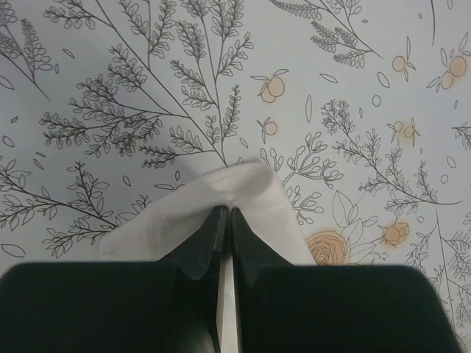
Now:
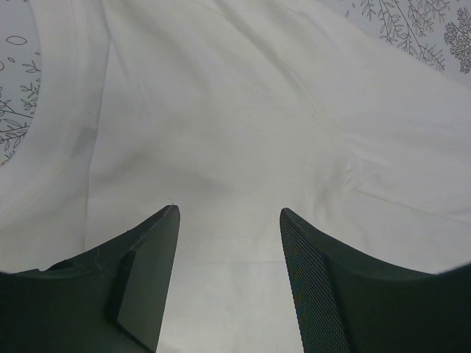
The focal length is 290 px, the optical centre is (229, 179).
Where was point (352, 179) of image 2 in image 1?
out of view
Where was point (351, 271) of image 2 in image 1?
on the gripper
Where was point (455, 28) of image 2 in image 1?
out of view
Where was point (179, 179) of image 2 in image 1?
out of view
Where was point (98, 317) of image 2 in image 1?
on the gripper
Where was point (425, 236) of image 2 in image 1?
out of view
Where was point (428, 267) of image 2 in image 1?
out of view
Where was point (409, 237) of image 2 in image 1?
out of view
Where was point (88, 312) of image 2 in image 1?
on the gripper
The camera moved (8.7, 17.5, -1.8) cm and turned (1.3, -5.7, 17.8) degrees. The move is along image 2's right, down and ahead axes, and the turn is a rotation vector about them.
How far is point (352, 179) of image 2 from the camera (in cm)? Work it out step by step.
Same point in image 1: out of view, so can't triangulate
Depth by eye ≈ 23.7 cm
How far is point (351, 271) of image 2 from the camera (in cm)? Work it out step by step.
Same point in image 1: it moves with the camera, so can't triangulate
Depth by eye ≈ 6.8 cm
